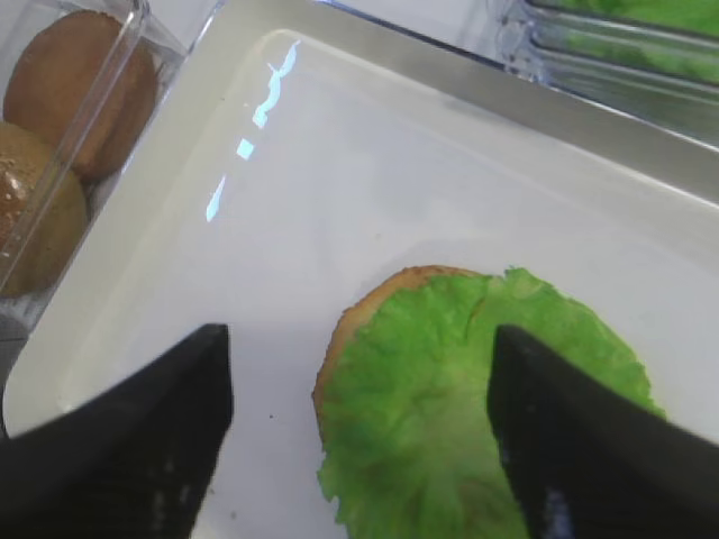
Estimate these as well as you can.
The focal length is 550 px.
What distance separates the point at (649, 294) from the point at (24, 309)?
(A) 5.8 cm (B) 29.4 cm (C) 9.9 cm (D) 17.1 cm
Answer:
B
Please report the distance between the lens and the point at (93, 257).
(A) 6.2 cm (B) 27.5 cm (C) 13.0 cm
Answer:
B
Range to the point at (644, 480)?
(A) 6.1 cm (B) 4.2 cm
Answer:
A
